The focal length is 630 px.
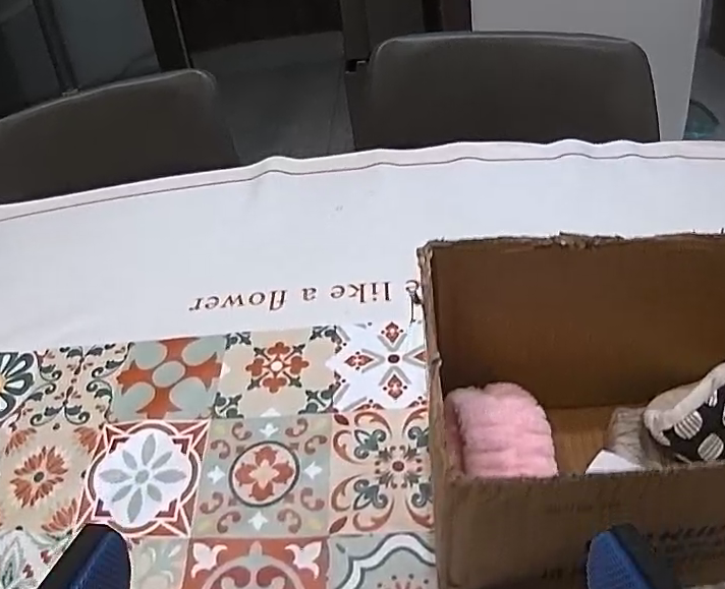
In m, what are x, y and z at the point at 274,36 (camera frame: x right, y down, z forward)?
(-0.497, -1.494, 3.365)

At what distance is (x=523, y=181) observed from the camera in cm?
67.3

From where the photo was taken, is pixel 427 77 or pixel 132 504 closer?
pixel 132 504

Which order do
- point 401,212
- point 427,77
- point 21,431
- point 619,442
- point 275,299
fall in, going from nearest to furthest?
point 619,442 → point 21,431 → point 275,299 → point 401,212 → point 427,77

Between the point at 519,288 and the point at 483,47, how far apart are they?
50.5 cm

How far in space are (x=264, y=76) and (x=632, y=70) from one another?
8.340 ft

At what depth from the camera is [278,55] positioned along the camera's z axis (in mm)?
3213

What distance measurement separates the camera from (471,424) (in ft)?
1.11

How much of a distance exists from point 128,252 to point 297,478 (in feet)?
1.18

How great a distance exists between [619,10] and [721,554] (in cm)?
144.9

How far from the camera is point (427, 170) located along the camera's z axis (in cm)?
70.7

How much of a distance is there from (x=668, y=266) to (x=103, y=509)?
1.346ft

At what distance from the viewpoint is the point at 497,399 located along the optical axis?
1.152 feet

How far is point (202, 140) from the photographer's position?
77.2cm

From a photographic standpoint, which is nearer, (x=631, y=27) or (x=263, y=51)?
(x=631, y=27)

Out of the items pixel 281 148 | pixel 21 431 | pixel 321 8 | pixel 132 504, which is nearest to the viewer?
pixel 132 504

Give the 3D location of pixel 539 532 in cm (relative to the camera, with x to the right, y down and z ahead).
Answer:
(7.7, 10.2, 25.0)

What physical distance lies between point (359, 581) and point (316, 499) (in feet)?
0.22

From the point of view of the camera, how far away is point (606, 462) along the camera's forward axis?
0.35 metres

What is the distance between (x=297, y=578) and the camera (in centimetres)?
35.6

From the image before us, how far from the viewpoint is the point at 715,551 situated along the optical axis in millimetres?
273

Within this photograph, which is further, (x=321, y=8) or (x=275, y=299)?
(x=321, y=8)

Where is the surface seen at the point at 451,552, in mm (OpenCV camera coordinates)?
(41, 117, 267)
